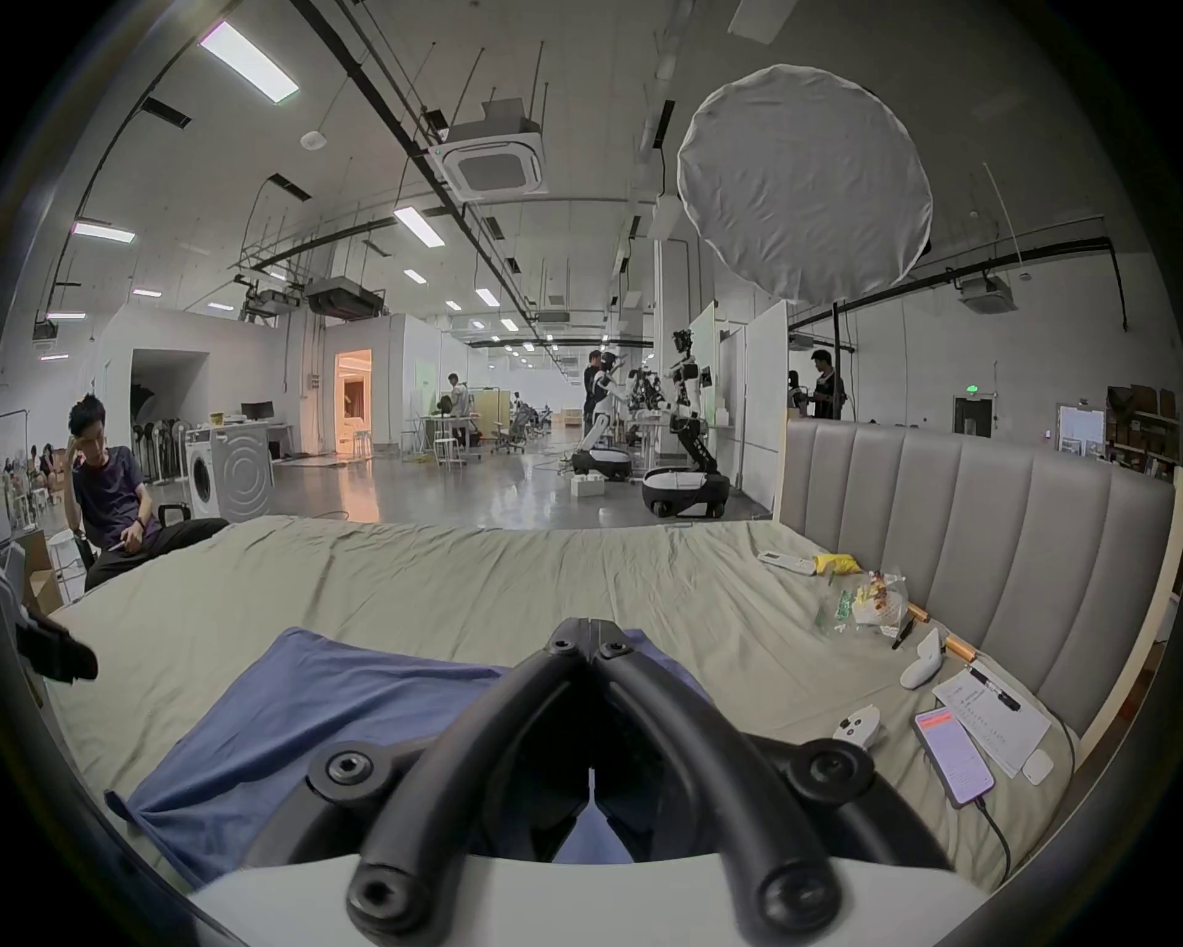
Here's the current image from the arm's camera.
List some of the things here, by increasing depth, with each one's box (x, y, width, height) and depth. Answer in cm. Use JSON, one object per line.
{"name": "clear plastic snack bag", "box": [850, 571, 59, 68], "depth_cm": 44.2}
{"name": "yellow packet", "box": [813, 554, 48, 21], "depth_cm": 65.8}
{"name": "white remote control", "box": [758, 551, 58, 25], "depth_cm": 71.7}
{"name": "black white mobile robot", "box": [642, 329, 88, 190], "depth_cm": 263.7}
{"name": "black white mobile robot", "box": [571, 351, 61, 130], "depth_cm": 407.6}
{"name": "ceiling air conditioner", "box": [305, 276, 78, 45], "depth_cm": 502.4}

